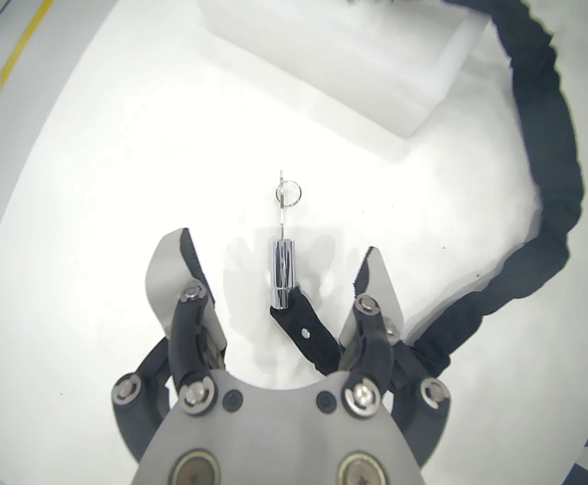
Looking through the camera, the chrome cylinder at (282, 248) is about 15.6 cm away.
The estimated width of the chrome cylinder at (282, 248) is 1.7 cm.
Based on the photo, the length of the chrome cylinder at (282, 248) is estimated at 4.9 cm.
